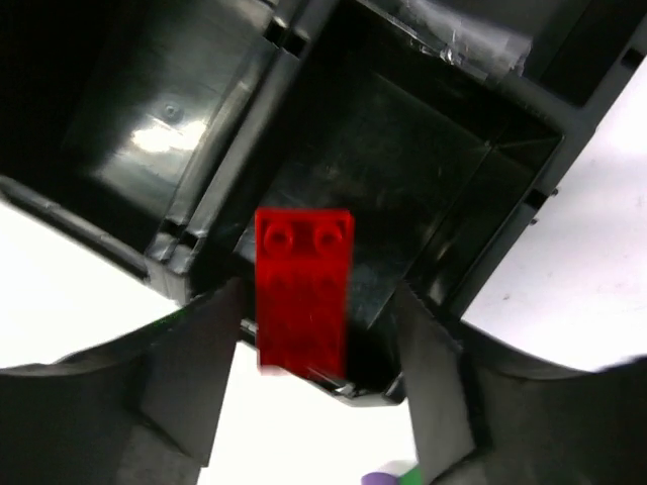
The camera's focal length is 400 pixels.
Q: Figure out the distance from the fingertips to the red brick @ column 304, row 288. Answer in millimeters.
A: I estimate 9 mm.
